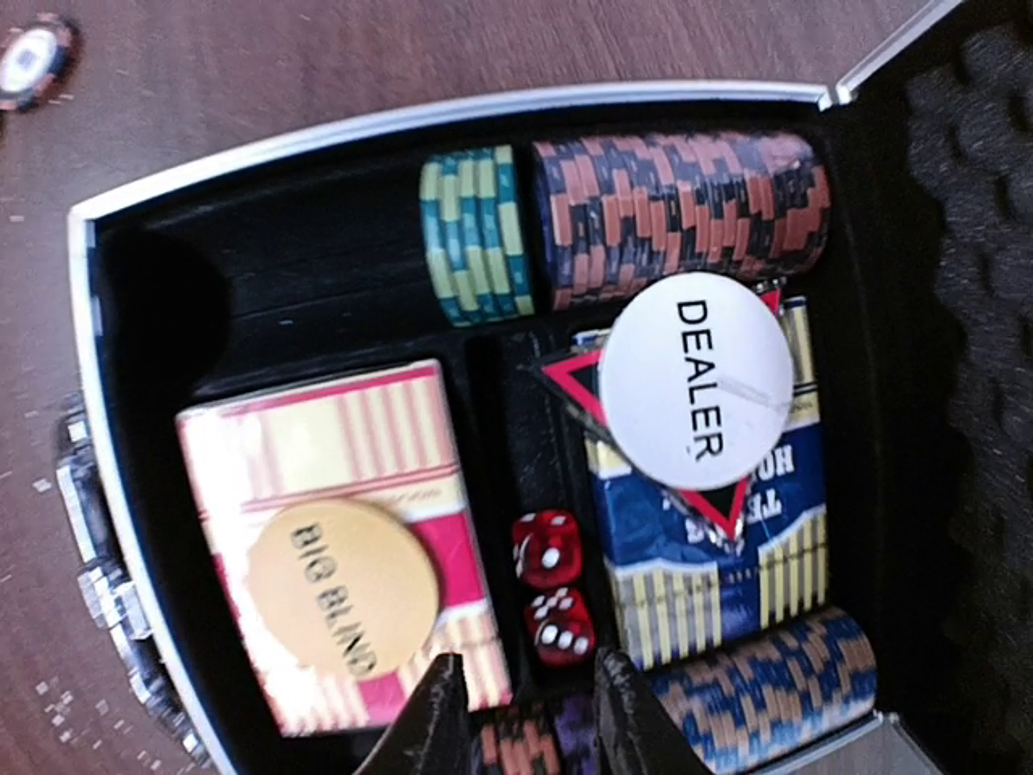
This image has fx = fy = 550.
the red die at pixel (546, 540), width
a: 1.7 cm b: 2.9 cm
a
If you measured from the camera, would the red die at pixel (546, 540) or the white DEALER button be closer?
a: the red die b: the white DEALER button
b
